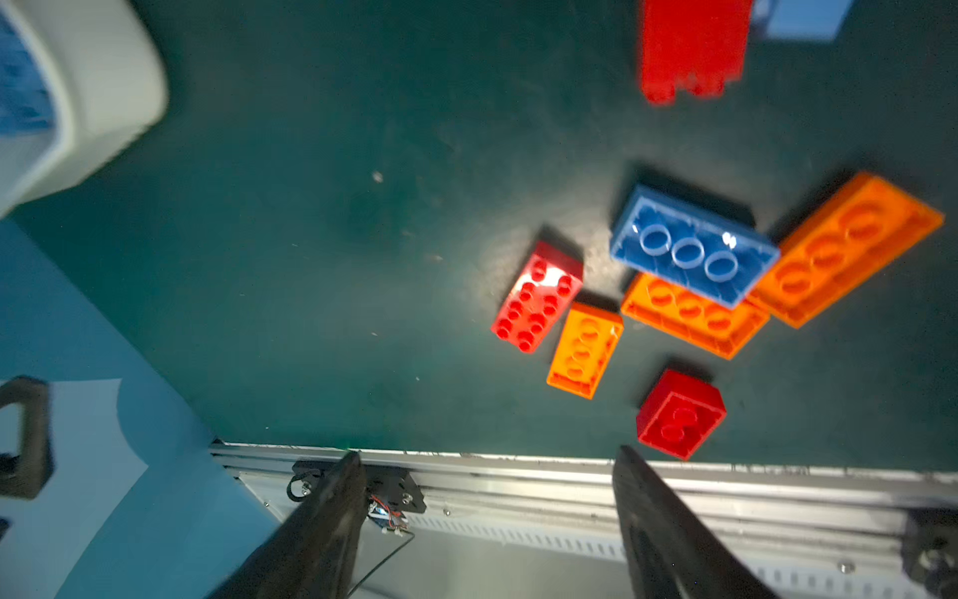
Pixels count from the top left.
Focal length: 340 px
From the hand's current position, the small red plastic brick seen at (x=683, y=408) is to the right.
From the hand's current position, the blue lego seen at (x=673, y=240) is to the right.
Along where the gripper points, the separation between its tips and the small red plastic brick seen at (x=683, y=408) is 9.1cm.
Relative to where the jaws point in the wrist view, the blue lego seen at (x=673, y=240) is 3.4cm up.
Along the gripper's pointing direction, the blue lego seen at (x=673, y=240) lies ahead of the fingertips by 9.3cm.
